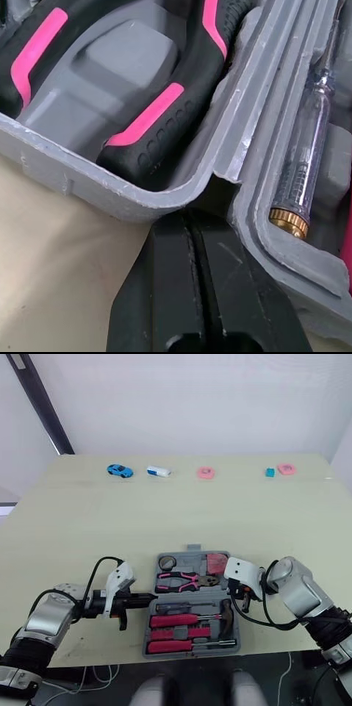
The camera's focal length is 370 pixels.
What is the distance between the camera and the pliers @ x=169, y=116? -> roughly 9.3 centimeters
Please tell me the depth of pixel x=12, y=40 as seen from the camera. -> roughly 9.2 centimeters
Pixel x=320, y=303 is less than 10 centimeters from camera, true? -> yep
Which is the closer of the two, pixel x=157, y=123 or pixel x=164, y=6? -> pixel x=157, y=123
